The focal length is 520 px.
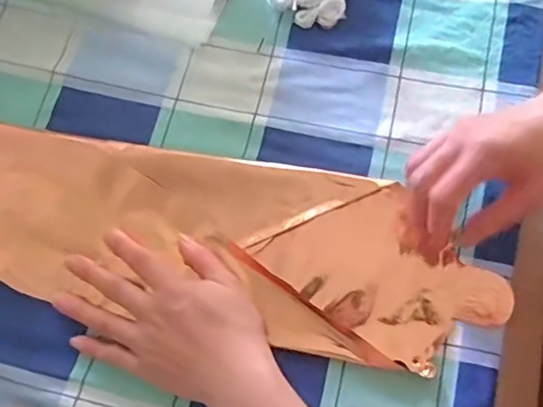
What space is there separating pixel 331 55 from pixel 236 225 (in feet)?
0.549

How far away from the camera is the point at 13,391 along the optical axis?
0.373 m

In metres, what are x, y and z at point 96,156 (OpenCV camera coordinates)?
(-0.139, -0.037, 0.419)

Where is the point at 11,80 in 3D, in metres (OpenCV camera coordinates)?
(-0.219, -0.104, 0.444)

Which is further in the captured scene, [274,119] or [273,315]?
[274,119]

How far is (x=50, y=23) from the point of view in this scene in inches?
17.99

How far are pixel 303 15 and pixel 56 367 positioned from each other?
33.7 cm

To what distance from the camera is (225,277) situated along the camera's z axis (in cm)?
37.5

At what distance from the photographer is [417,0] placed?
1.477ft

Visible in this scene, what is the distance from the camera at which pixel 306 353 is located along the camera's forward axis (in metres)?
0.373

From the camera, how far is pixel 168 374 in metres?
0.351

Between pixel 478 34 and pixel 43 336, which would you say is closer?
pixel 43 336

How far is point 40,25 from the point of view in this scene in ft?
1.500

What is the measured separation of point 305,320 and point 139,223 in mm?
147

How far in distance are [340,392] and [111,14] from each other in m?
0.363

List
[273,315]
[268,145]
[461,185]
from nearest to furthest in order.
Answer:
[461,185] < [273,315] < [268,145]

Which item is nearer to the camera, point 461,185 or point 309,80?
point 461,185

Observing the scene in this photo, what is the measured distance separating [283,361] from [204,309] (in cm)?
7.2

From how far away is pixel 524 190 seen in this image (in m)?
0.347

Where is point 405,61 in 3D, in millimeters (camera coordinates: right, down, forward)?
(112, -119, 433)

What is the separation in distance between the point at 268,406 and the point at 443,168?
0.619ft

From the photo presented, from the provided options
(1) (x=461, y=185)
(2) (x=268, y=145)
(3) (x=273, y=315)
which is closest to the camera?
(1) (x=461, y=185)

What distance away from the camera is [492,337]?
367mm
